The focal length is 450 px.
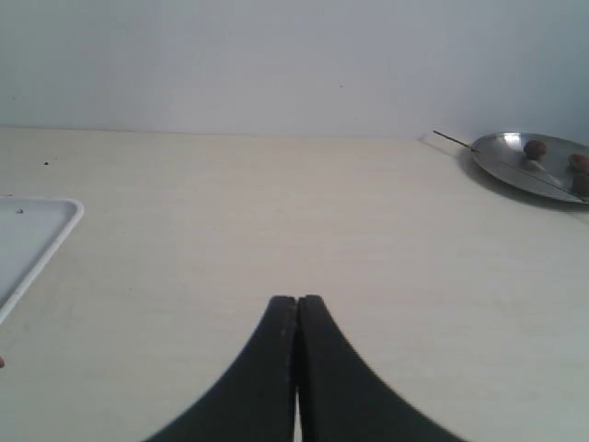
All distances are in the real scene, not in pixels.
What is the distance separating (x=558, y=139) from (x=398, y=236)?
357mm

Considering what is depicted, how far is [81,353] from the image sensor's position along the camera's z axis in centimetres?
32.9

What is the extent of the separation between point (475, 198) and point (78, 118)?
55.3cm

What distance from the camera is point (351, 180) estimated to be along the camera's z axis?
0.57 m

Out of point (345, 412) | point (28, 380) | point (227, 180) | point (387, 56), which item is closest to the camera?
point (345, 412)

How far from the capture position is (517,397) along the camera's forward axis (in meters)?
0.31

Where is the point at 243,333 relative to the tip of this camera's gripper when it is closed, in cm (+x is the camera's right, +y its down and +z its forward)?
(-4.0, 6.7, 23.0)

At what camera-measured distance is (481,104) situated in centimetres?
65.1

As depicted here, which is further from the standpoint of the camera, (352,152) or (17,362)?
(352,152)

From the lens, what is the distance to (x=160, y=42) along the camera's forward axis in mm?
597

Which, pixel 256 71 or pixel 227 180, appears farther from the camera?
pixel 256 71

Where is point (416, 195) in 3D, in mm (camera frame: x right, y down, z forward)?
(148, -8, 545)

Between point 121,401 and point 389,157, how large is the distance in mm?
456

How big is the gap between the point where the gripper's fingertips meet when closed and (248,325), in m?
0.25

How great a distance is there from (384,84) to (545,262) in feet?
1.03

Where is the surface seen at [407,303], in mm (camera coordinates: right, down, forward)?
(97, 85, 385)

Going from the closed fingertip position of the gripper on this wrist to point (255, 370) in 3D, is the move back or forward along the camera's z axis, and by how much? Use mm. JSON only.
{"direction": "back", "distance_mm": 39}

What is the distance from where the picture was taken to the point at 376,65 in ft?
2.02

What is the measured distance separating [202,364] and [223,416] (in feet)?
0.91

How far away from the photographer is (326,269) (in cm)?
42.0

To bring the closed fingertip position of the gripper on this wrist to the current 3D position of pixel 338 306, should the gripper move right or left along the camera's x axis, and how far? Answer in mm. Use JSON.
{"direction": "right", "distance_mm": 36}

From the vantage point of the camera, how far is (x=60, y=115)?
2.163 ft

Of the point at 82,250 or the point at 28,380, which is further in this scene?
the point at 82,250

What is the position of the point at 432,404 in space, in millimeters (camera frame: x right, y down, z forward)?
(93, 135, 305)

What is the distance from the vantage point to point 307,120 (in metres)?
0.66

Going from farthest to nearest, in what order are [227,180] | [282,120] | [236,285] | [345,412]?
[282,120]
[227,180]
[236,285]
[345,412]

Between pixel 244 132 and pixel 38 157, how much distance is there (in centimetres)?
27.1
